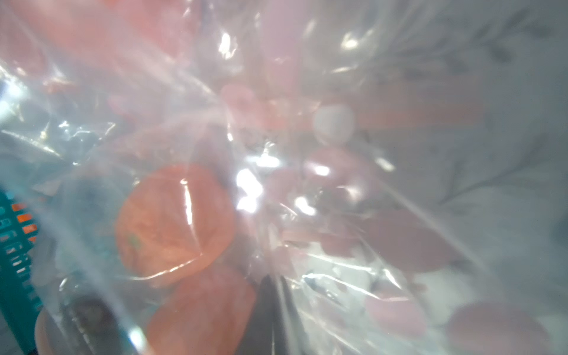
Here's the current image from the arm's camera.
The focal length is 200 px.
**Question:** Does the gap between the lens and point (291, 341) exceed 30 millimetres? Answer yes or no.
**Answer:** yes

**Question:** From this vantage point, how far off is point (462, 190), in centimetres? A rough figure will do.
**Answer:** Point (462, 190) sits about 7 centimetres away.

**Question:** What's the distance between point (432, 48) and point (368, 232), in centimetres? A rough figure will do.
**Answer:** About 7 centimetres, straight-line.

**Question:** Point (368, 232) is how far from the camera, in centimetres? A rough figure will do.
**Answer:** The camera is 10 centimetres from point (368, 232).

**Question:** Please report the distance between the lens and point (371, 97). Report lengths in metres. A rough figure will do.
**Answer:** The camera is 0.07 metres from point (371, 97).

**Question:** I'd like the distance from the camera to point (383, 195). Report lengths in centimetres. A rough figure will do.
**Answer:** Its depth is about 9 centimetres.

